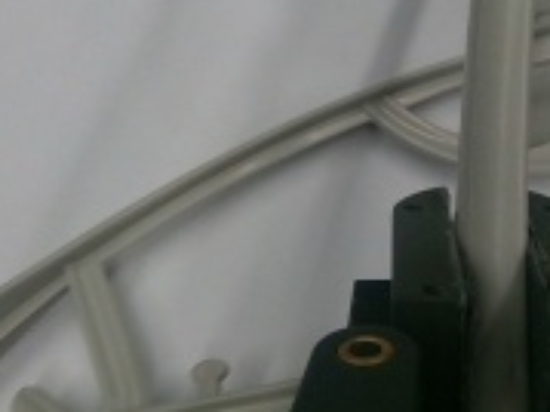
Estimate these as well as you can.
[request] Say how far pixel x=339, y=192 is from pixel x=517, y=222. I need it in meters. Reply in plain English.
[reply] The straight-line distance between pixel x=339, y=192 and pixel x=517, y=222 is 0.123 m.
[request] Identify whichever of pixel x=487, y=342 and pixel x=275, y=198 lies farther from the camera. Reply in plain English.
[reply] Of pixel x=487, y=342 and pixel x=275, y=198, the one farther from the camera is pixel x=275, y=198.
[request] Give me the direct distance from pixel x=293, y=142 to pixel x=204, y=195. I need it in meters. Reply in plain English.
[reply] Pixel x=293, y=142 and pixel x=204, y=195 sit about 0.033 m from each other.
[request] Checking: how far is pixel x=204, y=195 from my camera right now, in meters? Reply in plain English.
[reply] The camera depth at pixel x=204, y=195 is 0.225 m.
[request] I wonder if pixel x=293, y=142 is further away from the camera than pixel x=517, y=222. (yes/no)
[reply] yes
